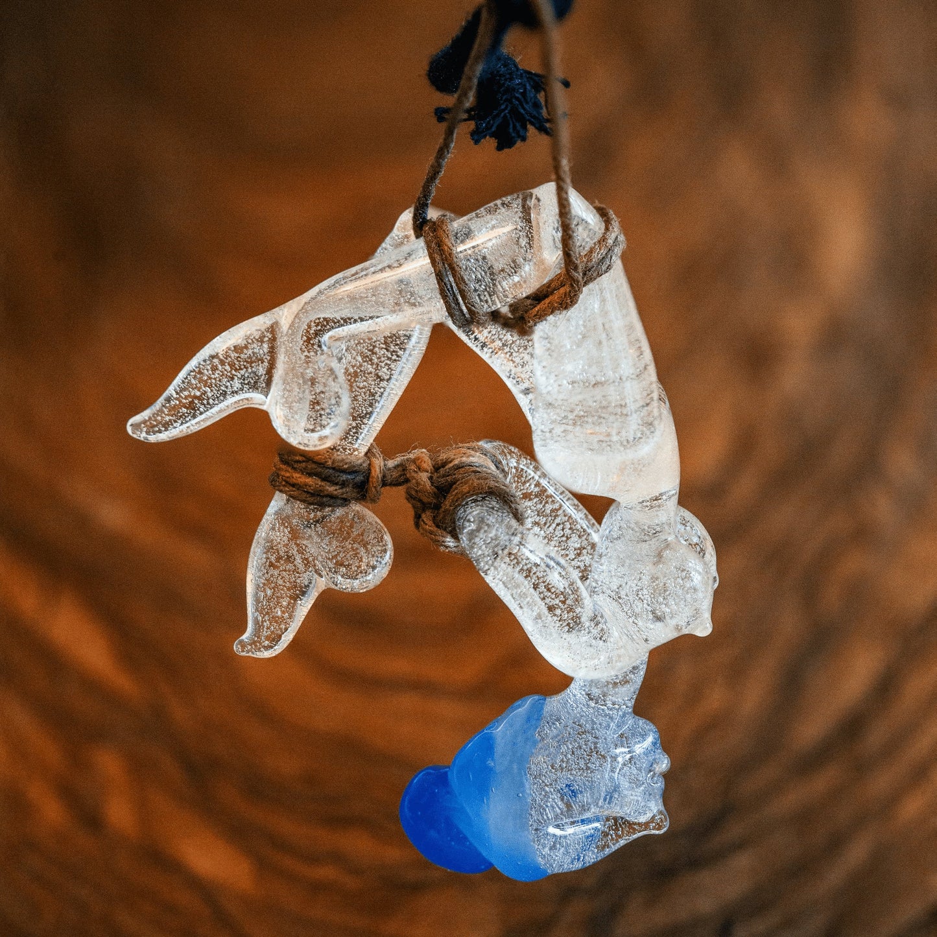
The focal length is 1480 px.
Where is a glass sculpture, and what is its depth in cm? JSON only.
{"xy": [530, 562], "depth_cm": 18.9}
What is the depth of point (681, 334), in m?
0.28
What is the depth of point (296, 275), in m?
0.28
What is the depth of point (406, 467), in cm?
19.3
